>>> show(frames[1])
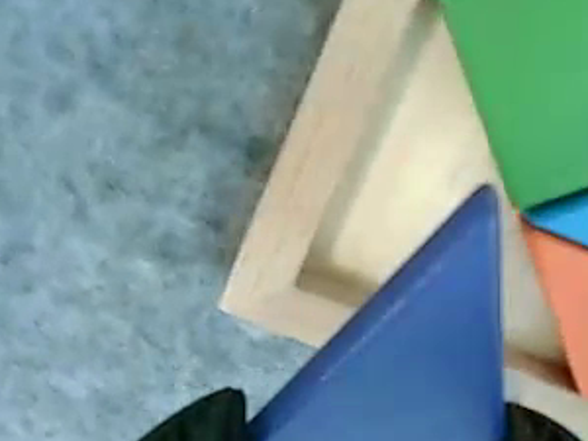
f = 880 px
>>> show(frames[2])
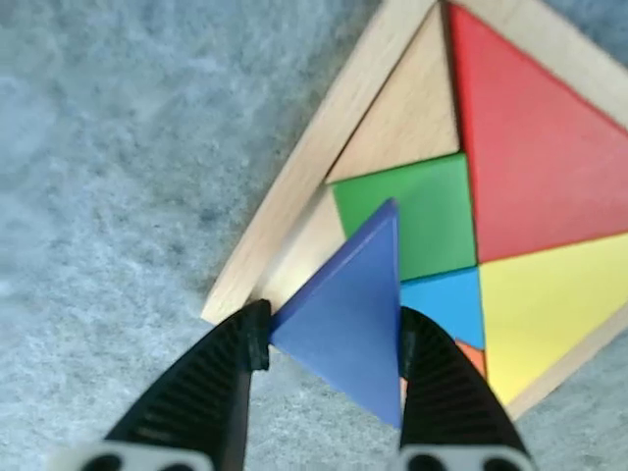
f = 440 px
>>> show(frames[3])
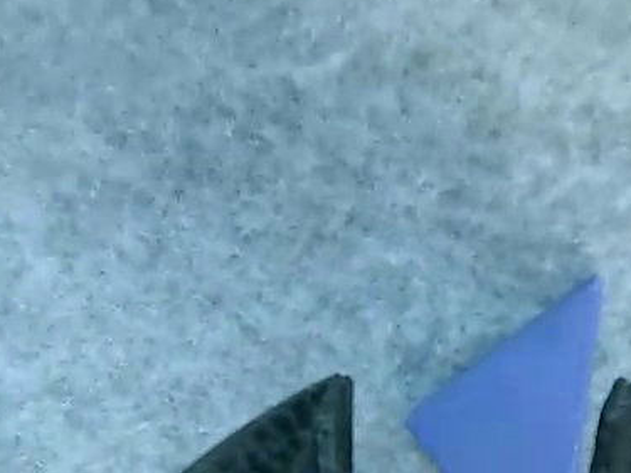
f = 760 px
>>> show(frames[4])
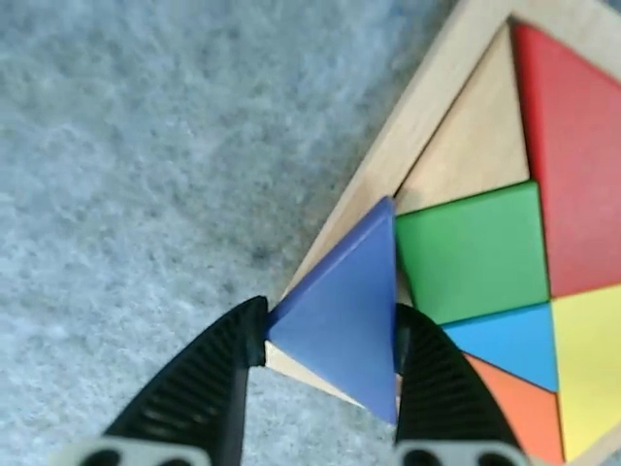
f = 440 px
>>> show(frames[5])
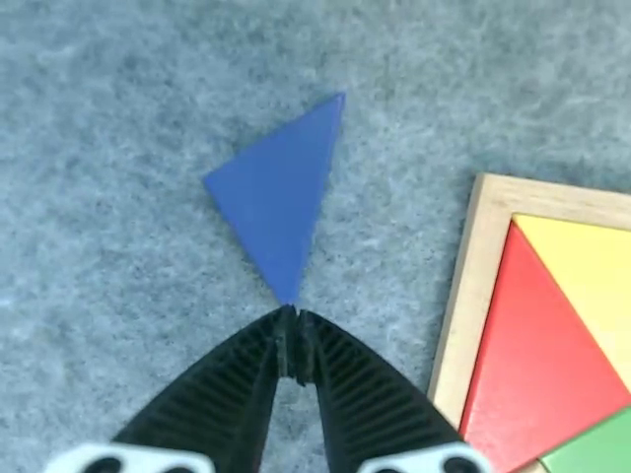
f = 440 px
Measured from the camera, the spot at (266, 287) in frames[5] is 14.3 centimetres away.
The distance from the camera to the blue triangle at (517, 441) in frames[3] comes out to 14.3 centimetres.
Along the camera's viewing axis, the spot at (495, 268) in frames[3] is 14.9 centimetres out.
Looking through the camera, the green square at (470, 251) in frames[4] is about 11.2 centimetres away.
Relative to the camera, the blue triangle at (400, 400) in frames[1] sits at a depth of 10.9 centimetres.
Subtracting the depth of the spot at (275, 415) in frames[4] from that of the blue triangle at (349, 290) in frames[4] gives -4.5 centimetres.
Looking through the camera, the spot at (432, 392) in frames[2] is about 9.1 centimetres away.
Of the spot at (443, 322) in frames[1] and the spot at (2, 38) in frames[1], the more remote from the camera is the spot at (2, 38) in frames[1].
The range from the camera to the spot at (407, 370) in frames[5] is 14.6 centimetres.
